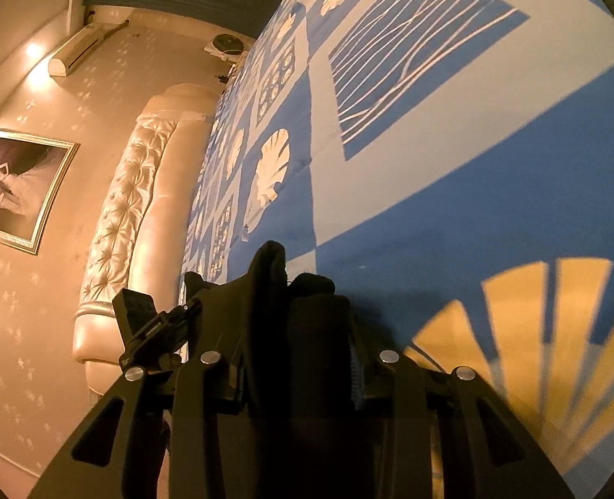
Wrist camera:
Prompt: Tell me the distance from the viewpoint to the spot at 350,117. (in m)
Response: ~0.164m

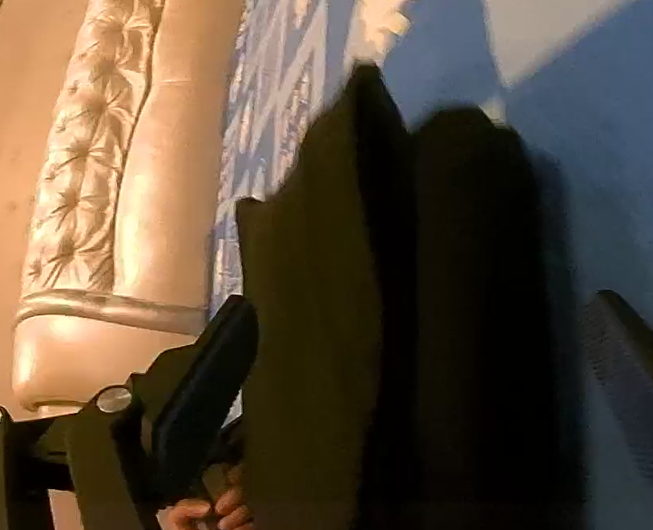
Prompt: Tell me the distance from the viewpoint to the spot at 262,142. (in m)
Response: ~0.735m

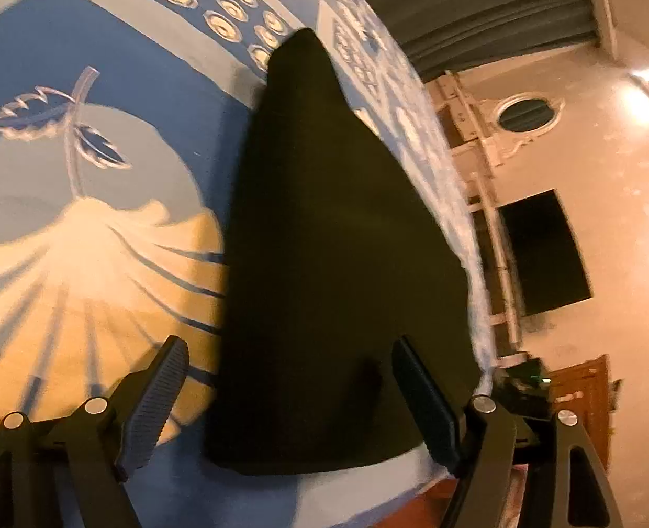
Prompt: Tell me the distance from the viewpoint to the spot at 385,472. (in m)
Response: ~0.215m

